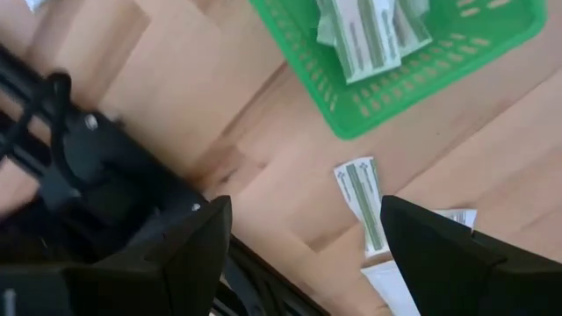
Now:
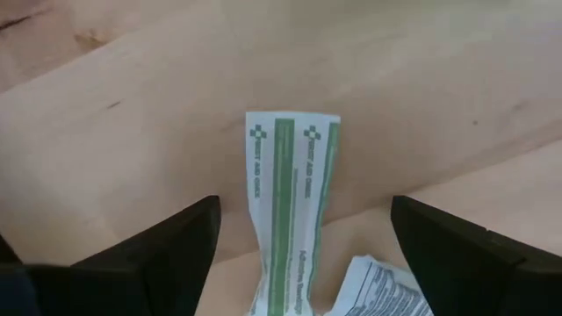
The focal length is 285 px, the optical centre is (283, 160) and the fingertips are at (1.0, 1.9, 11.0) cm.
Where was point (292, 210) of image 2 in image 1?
[367, 199]
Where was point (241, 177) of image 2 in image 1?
[340, 194]
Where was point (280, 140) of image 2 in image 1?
[351, 174]
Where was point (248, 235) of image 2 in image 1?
[352, 217]
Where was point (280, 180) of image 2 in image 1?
[357, 189]
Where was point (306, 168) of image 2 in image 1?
[366, 180]
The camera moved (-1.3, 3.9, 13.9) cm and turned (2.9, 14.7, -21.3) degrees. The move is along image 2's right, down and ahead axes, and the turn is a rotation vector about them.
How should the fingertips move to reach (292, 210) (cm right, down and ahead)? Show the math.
Match in image 1: (367, 199)
Lens distortion: small, but the point shifts too little to triangulate reliably
Estimated depth ≈ 11.3 cm
Right of the camera = (x - centre x) × depth / focal length = (292 - 283) × 11.3 / 285 = 0.4 cm
Down from the camera = (y - centre y) × depth / focal length = (210 - 160) × 11.3 / 285 = 2.0 cm
Offset = (right, down, depth) - fingertips = (0.4, 2.0, 11.3) - (1.0, 1.9, 11.0) = (-0.6, 0.1, 0.3) cm
Is that point where the fingertips would close? yes
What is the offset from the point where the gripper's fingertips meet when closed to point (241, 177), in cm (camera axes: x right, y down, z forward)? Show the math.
Match in image 1: (340, 194)
Lens distortion: small
With the camera's turn undone = (340, 194) rotated by (-2.9, -14.7, 21.3) degrees = (249, 213)
Shift in y = 213 - 177 = 36 px
Pixels from centre = 213 - 160 = 53 px
Depth = (focal length × move down - pixels from centre × move ahead) / shift = (285 × 3.9 - 53 × 13.9) / 36 = (1111.5 - 736.7) / 36 = 374.8 / 36 = 10.4 cm
Right of the camera = (x - centre x) × depth / focal length = (241 - 283) × 10.4 / 285 = -1.5 cm
Down from the camera = (y - centre y) × depth / focal length = (177 - 160) × 10.4 / 285 = 0.6 cm
Offset = (right, down, depth) - fingertips = (-1.5, 0.6, 10.4) - (1.0, 1.9, 11.0) = (-2.5, -1.3, -0.6) cm
Is that point where the fingertips would close? maybe
